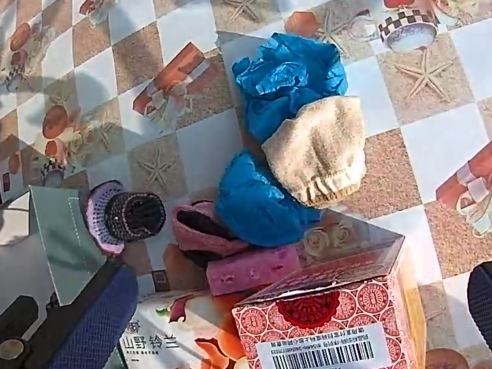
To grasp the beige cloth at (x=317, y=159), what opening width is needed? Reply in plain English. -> Close to 7.0 centimeters.
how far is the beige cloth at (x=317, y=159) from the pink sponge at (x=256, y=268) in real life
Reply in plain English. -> It's about 9.2 centimeters.
